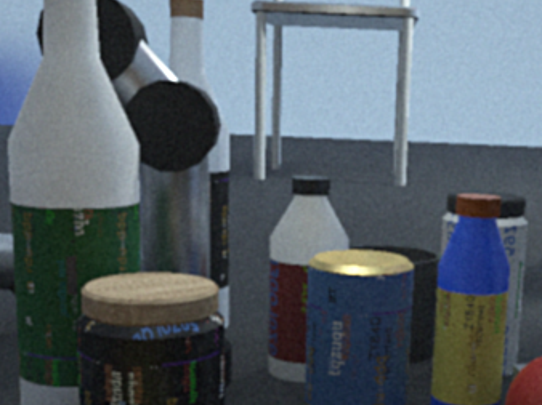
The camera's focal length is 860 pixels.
Operator: Say the depth of the can at x=358, y=335. Roughly is fine.
Robot: 22 inches
Operator: Order the spot at pixel x=55, y=28 and the spot at pixel x=212, y=196 by distance to the camera: which is closest?
Robot: the spot at pixel x=55, y=28
Operator: Which one's further back, the spot at pixel x=480, y=186 or the spot at pixel x=23, y=240?
Robot: the spot at pixel x=480, y=186
Operator: Along the viewing direction, how far away is the spot at pixel x=271, y=253? Roughly is fine.
Robot: 27 inches
Operator: Does the spot at pixel x=408, y=244 sit beyond the 20 inches mark from the camera? Answer yes or no.
Robot: yes
Operator: Now find how far the spot at pixel x=55, y=28 is from the can at x=358, y=335. Roughly is fine.
Robot: 10 inches
Operator: Depth reading at the spot at pixel x=156, y=397? Roughly is fine.
Robot: 18 inches
